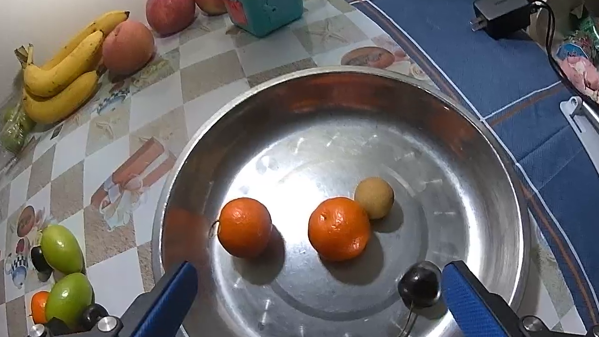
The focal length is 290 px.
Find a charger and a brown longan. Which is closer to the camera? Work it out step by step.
Charger: pixel (502, 12), depth ≈ 24.0 cm
Brown longan: pixel (374, 198), depth ≈ 17.3 cm
Compare the depths: 17.3 < 24.0
Closer to the camera: brown longan
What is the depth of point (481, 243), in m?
0.17
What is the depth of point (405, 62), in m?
0.25
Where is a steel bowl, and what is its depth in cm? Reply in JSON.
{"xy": [483, 158], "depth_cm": 17.3}
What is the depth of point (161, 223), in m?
0.17
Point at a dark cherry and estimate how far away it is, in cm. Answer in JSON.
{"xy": [420, 283], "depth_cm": 14.8}
